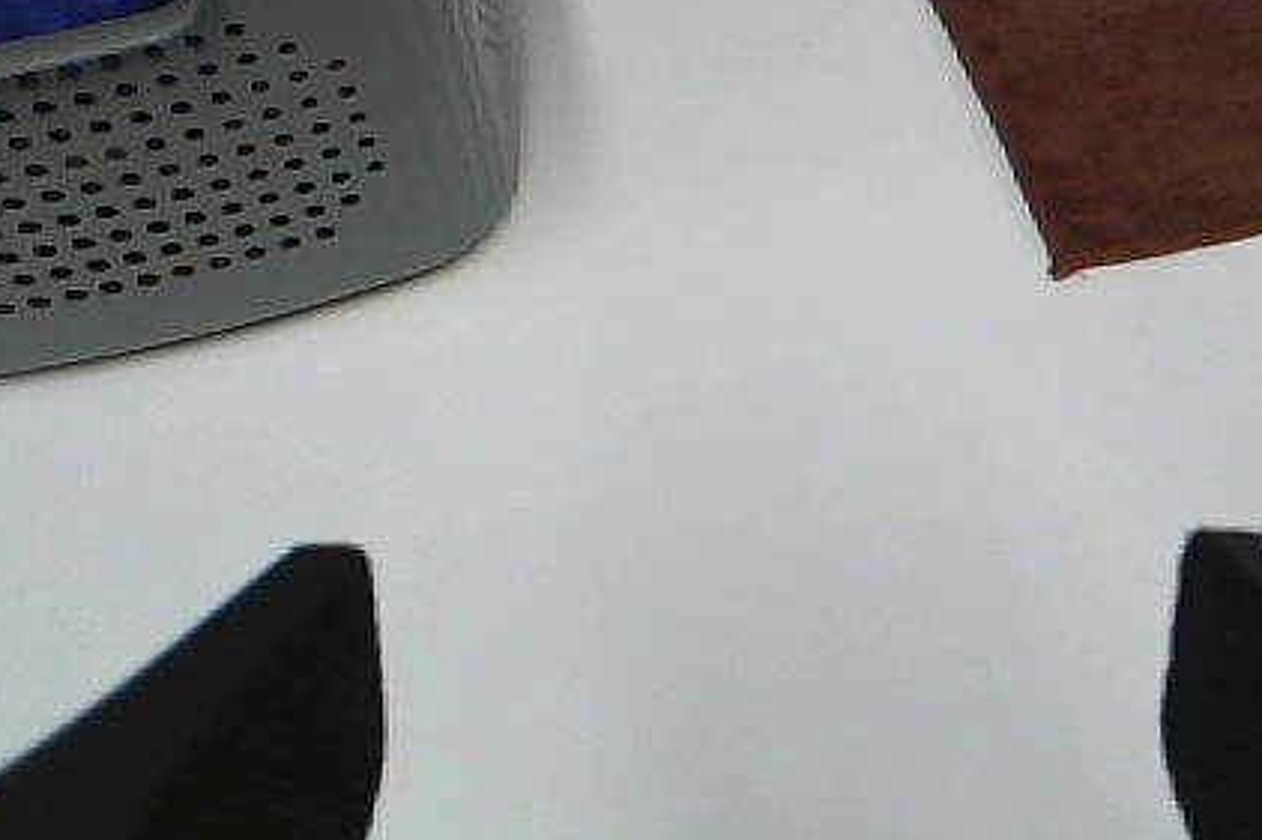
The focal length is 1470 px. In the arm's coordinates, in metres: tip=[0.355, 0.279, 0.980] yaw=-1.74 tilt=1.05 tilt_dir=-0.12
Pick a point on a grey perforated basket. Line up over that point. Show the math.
Grey perforated basket: at (264, 147)
Going straight down, the gripper lands: below the image
Gap right in the image ≈ -0.147 m
Gap up in the image ≈ 0.230 m
Image right, in the arm's axes = (cos(yaw), sin(yaw)) = (cos(-1.74), sin(-1.74)) = (-0.168, -0.986)
Image up, in the arm's axes = (-sin(yaw), cos(yaw)) = (0.986, -0.168)
Move = gap right × image right + gap up × image up = -0.147 × (-0.168, -0.986) + 0.230 × (0.986, -0.168) = (0.251, 0.106) m
Target = tip + move = (0.355, 0.279) + (0.251, 0.106) = (0.606, 0.385) m
Distance to move = √(0.251² + 0.106²) = 0.272 m
Already lined up (within 0.02 m)? 0.272 ≥ 0.02, so no
